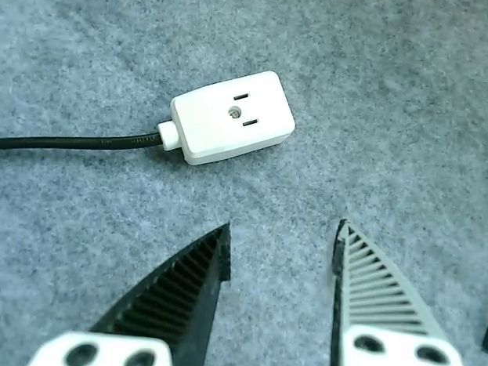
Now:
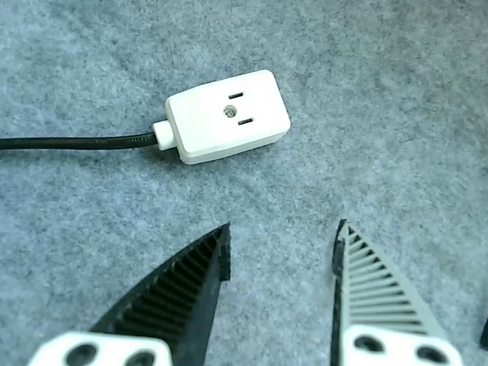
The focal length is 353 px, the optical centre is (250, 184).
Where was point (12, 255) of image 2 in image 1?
[17, 254]
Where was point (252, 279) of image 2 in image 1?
[256, 280]
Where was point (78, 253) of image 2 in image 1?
[83, 252]
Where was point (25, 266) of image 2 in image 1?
[30, 265]
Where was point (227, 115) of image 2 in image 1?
[232, 116]
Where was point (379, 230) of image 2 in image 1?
[382, 232]
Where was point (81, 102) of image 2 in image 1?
[86, 102]
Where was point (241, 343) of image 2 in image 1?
[244, 344]
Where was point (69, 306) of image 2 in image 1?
[73, 305]
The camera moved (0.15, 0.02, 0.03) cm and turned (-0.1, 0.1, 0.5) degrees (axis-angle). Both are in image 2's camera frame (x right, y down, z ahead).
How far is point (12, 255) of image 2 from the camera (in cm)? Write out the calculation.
Same point in image 1: (17, 254)
Lens distortion: small
Without the rotation = (17, 254) rotated by (0.1, -0.1, -0.5) degrees = (17, 255)
Disparity in x = 17 - 12 = 5 px, too small to triangulate
Depth ~ 14.0 cm
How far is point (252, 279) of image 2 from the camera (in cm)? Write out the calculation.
Same point in image 1: (256, 280)
Lens distortion: small
Without the rotation = (256, 280) rotated by (0.1, -0.1, -0.5) degrees = (256, 279)
Disparity in x = 256 - 252 = 4 px, too small to triangulate
Depth ~ 15.8 cm
